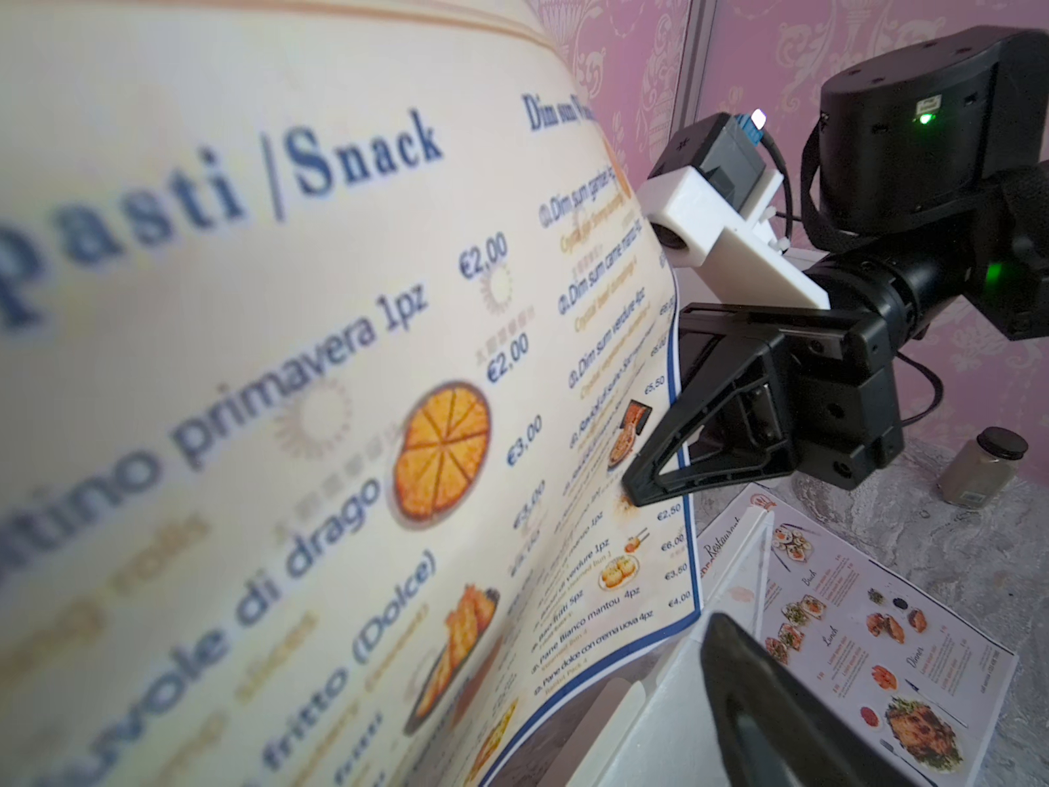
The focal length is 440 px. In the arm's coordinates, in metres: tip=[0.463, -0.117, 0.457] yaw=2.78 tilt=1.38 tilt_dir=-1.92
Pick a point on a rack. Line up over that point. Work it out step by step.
Rack: pixel (650, 722)
Going straight down, the gripper lands: below the picture
Offset right in the picture ≈ 0.056 m
Offset up in the picture ≈ 0.030 m
Picture right, in the arm's axes = (cos(yaw), sin(yaw)) = (cos(2.78), sin(2.78)) = (-0.935, 0.354)
Picture up, in the arm's axes = (-sin(yaw), cos(yaw)) = (-0.354, -0.935)
Move = offset right * picture right + offset up * picture up = 0.056 * (-0.935, 0.354) + 0.030 * (-0.354, -0.935) = (-0.063, -0.008) m
Target = tip + move = (0.463, -0.117) + (-0.063, -0.008) = (0.400, -0.125) m
Length of the move = sqrt((-0.063)^2 + (-0.008)^2) = 0.064 m
Lined up already (within 0.02 m)? 0.064 >= 0.02, so no
